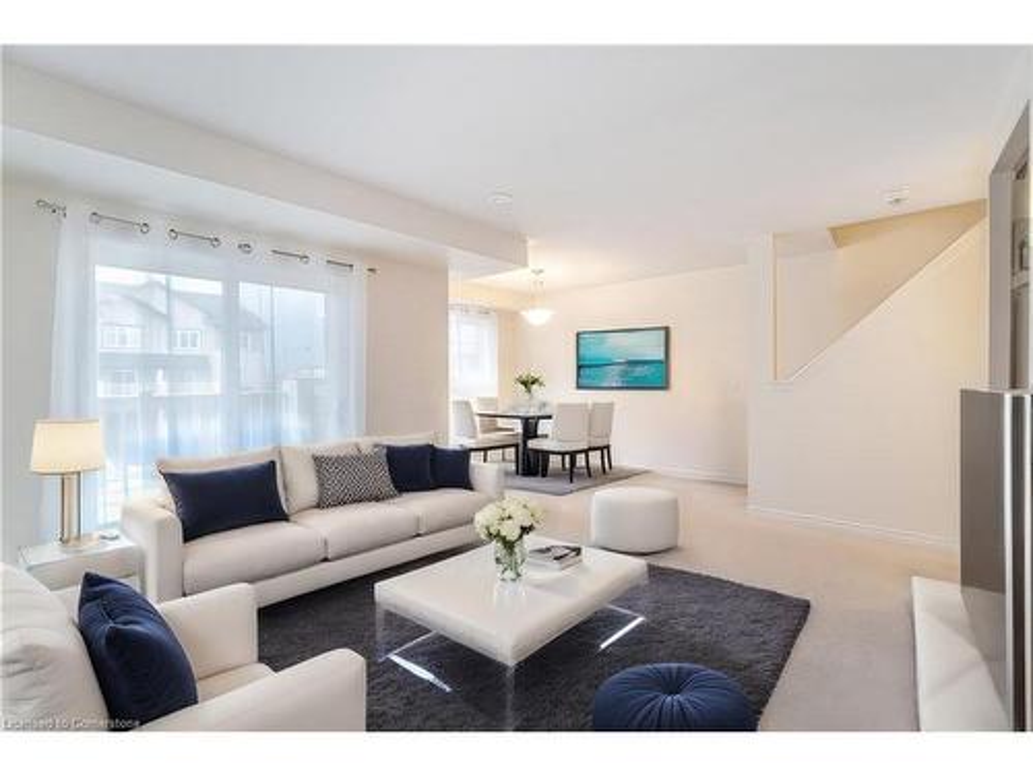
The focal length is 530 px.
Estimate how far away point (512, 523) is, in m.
2.303
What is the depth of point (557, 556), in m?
2.551
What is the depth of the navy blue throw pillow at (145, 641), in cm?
117.8
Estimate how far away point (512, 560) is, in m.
2.346
